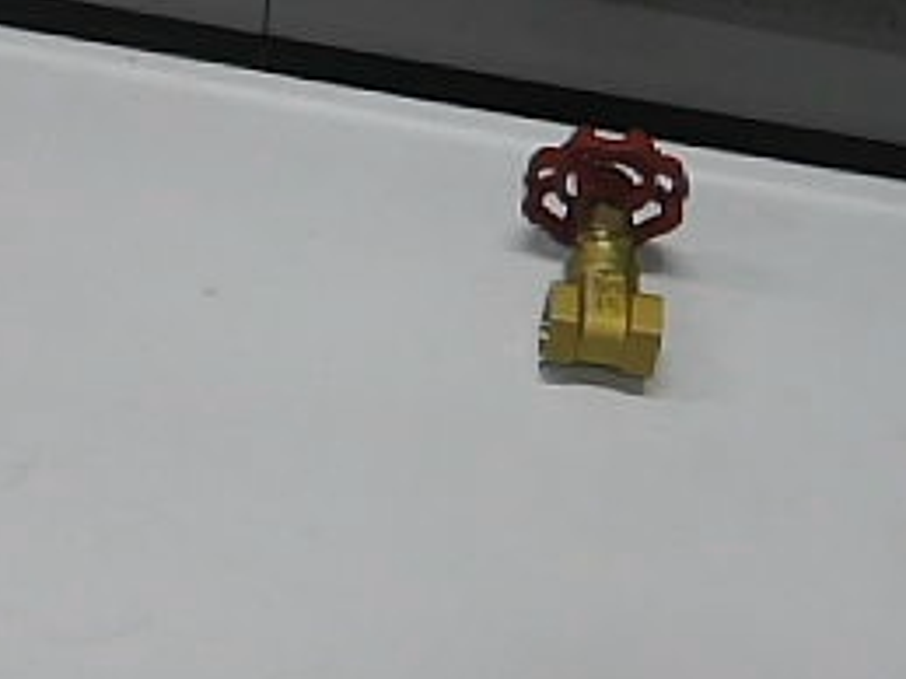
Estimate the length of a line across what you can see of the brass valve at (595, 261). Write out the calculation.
Actual size ~ 7.3 cm
Edge pixels: (580, 365), (614, 133)
Size in pixels = sqrt((614 - 580)**2 + (365 - 133)**2) = 234 px
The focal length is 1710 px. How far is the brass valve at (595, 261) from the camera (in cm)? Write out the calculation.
Distance from the camera = focal length * actual size / size in pixels = 1710 * 7.3 / 234 = 53.3 cm
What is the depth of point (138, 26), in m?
0.573
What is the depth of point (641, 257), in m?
0.554
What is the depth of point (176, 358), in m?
0.480
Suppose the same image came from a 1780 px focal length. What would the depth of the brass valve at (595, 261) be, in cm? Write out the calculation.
Distance from the camera = focal length * actual size / size in pixels = 1780 * 7.3 / 234 = 55.5 cm
